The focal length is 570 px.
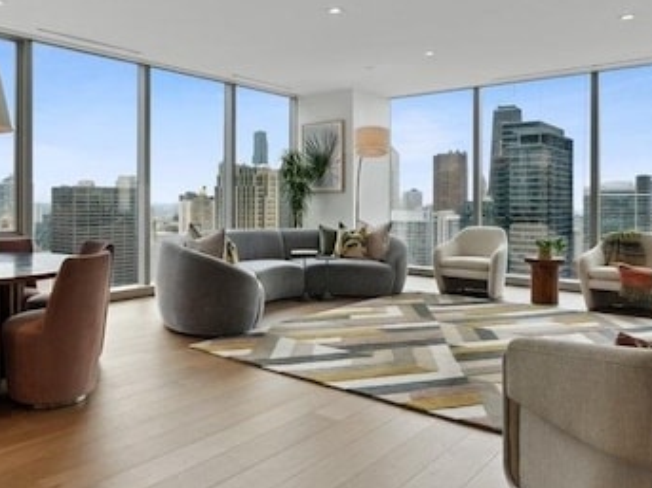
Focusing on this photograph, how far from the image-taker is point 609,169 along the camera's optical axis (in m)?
7.33

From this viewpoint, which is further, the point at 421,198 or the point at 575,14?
the point at 421,198

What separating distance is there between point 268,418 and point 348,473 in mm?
683

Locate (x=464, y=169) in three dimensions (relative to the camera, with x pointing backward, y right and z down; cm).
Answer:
(-825, 191, -107)

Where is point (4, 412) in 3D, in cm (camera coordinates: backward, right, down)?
(-301, -177, 93)

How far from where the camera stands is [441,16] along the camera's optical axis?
16.1ft

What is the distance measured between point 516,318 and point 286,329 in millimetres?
2271

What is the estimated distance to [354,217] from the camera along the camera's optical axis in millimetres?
8197

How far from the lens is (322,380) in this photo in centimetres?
373

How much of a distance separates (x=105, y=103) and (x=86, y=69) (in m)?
0.42

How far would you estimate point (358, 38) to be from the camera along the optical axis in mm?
5594

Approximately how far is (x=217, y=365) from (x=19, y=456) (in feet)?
5.35

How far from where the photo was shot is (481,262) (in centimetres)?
678

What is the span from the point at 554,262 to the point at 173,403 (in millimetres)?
4747

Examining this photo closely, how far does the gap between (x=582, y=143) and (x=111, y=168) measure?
18.9ft

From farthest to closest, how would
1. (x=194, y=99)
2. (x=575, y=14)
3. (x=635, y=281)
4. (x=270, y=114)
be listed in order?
(x=270, y=114)
(x=194, y=99)
(x=635, y=281)
(x=575, y=14)

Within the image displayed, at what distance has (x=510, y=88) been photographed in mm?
7867

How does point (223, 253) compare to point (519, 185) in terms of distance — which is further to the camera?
point (519, 185)

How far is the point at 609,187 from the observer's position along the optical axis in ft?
24.1

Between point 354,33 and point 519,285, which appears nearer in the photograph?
point 354,33

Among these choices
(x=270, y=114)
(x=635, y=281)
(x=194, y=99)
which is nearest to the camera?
(x=635, y=281)

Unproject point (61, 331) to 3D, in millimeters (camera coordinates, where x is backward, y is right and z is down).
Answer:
(-3052, -1478, 485)

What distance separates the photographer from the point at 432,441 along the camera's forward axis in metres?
2.94
